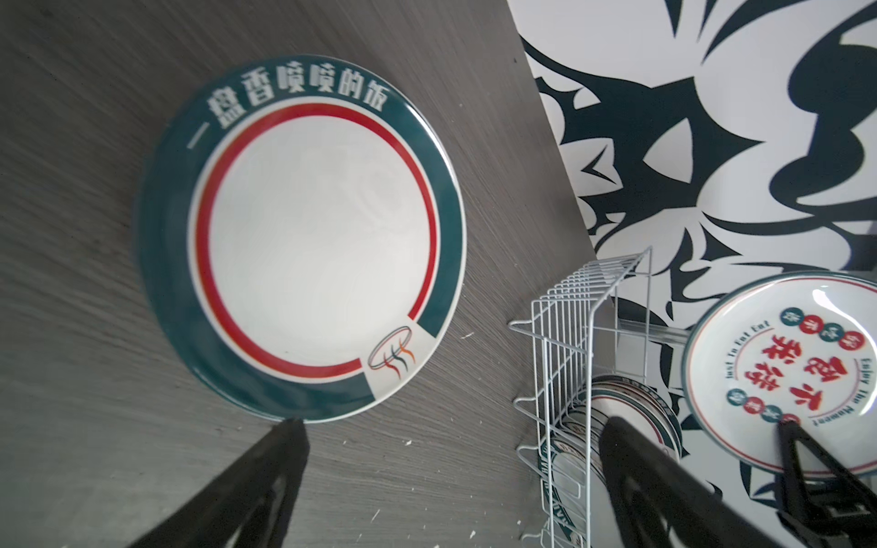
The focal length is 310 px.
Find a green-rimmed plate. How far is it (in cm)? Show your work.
Position in the image: (299, 225)
Edge pixels: (152, 304), (454, 172)
Span in pixels = sqrt((454 - 152)^2 + (304 - 172)^2) = 330 px
Physical span: about 19.3 cm
Depth = focal length * physical span / span in pixels = 310 * 19.3 / 330 = 18.1 cm
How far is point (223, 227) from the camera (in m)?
0.146
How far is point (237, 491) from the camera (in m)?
0.068
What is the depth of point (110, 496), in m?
0.145
